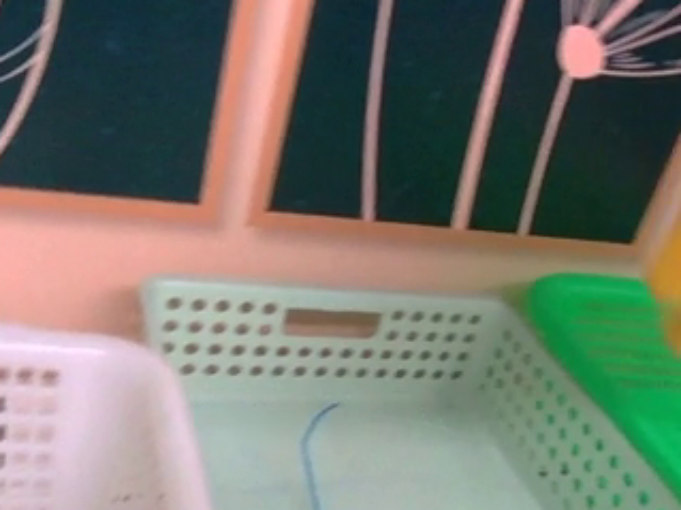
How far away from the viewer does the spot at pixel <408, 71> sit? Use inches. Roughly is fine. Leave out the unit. 21
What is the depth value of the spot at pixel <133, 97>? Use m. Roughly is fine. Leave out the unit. 0.49
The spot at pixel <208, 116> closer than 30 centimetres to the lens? No
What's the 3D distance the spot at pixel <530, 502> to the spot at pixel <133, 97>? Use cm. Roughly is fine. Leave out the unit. 34
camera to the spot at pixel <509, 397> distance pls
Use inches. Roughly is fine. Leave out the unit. 22
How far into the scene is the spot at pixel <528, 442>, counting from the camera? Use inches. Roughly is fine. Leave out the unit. 21
